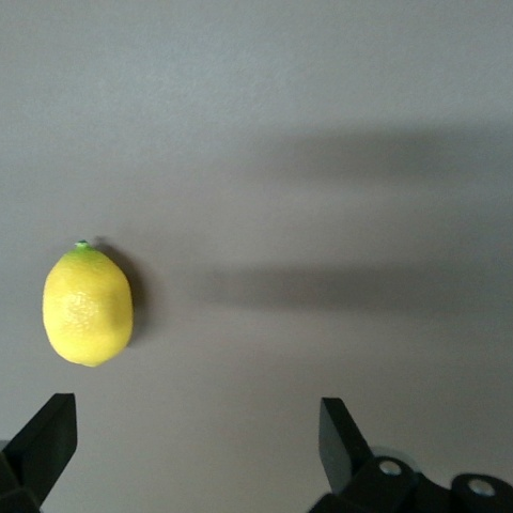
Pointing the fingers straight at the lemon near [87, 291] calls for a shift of 83 mm left and 31 mm up.
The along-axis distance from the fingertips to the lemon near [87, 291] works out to 120 mm.
